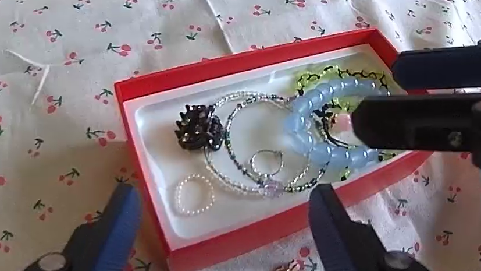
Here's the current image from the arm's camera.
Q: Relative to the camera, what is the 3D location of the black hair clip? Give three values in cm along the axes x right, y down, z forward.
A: (-1.1, 1.4, 17.4)
